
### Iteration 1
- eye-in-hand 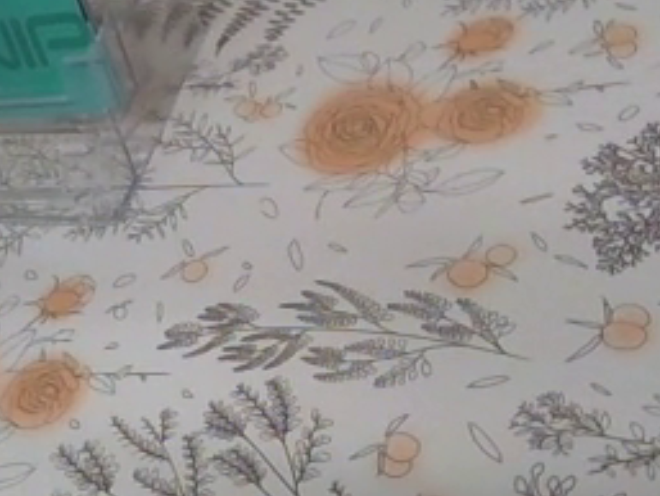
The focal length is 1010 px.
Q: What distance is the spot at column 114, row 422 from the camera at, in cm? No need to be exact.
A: Approximately 30 cm
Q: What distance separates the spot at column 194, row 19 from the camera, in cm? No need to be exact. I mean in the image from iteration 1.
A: Approximately 43 cm

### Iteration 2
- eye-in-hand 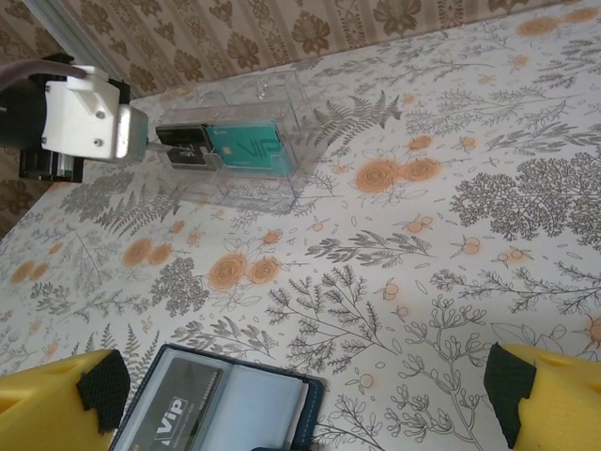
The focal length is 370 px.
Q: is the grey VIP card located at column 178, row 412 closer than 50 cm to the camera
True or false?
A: True
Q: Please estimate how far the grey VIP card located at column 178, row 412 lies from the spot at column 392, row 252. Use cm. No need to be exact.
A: Approximately 20 cm
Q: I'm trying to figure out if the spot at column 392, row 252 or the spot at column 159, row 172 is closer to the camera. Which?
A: The spot at column 392, row 252
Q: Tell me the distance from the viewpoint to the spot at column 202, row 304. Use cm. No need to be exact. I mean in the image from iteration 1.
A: Approximately 32 cm
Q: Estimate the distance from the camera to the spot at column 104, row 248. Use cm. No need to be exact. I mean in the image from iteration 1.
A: Approximately 35 cm

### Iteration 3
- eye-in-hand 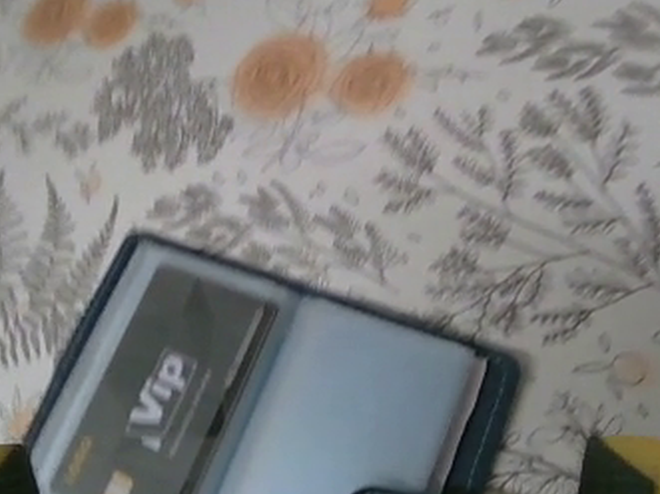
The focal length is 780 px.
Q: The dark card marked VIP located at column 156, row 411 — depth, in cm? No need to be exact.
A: Approximately 26 cm
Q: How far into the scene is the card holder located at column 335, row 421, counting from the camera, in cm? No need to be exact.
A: Approximately 24 cm

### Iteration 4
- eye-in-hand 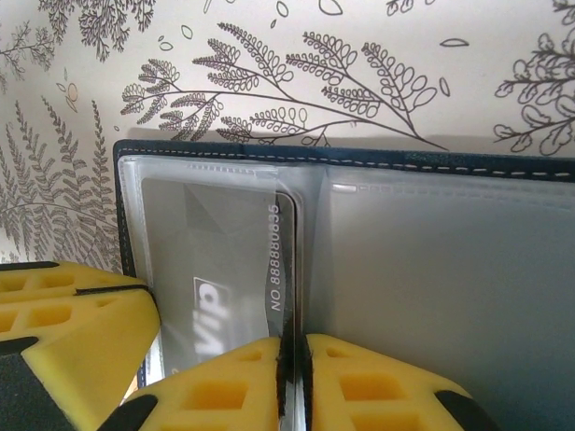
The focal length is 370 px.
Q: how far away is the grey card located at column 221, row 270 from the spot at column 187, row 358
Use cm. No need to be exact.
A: Approximately 4 cm
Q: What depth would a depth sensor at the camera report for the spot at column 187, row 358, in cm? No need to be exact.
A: Approximately 13 cm
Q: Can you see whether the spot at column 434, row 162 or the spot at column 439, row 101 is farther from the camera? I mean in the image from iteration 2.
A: The spot at column 439, row 101
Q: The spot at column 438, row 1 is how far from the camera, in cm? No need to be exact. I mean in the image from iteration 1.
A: Approximately 39 cm

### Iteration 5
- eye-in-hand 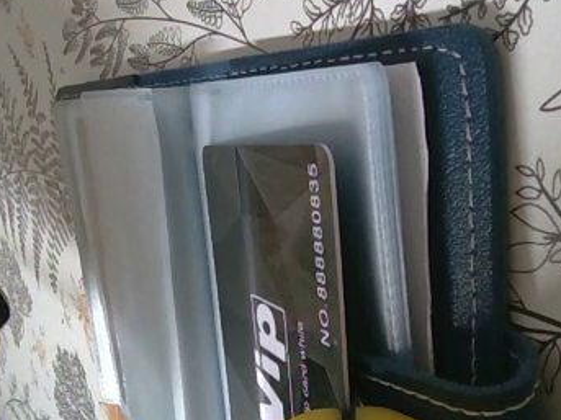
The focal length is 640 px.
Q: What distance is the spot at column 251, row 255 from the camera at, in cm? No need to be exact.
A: Approximately 11 cm
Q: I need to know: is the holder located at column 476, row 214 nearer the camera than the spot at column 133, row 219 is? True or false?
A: True
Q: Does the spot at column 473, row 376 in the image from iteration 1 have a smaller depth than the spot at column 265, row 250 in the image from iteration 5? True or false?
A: False
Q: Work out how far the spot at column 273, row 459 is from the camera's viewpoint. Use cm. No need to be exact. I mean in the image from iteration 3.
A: Approximately 24 cm
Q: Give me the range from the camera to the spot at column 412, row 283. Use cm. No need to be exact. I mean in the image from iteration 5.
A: Approximately 9 cm
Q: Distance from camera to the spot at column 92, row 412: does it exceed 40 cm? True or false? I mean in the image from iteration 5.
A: False
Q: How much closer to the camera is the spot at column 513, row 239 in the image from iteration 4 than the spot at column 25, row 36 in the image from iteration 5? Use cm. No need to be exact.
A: 17 cm
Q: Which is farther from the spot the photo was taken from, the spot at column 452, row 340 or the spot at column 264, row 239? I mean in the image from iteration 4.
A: The spot at column 264, row 239
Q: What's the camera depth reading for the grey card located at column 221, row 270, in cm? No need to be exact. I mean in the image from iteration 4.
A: Approximately 11 cm
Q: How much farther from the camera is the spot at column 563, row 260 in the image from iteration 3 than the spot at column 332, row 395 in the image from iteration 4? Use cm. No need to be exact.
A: 18 cm
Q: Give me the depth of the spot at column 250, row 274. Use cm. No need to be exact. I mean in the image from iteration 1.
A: Approximately 33 cm
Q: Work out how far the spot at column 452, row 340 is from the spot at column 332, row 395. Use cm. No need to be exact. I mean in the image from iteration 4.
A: Approximately 3 cm
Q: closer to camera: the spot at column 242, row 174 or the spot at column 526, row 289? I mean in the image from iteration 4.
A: The spot at column 526, row 289
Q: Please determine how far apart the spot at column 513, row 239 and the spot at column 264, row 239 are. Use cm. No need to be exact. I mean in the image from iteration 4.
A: Approximately 6 cm
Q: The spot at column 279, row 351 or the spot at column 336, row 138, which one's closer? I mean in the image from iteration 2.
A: The spot at column 279, row 351
